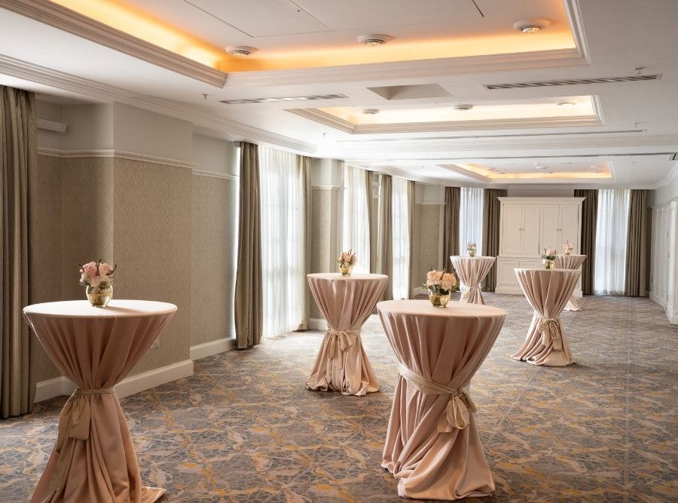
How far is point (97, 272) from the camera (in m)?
3.793
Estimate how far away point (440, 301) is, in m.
4.270
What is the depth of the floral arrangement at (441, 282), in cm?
434.4
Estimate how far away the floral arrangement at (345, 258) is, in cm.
643.4
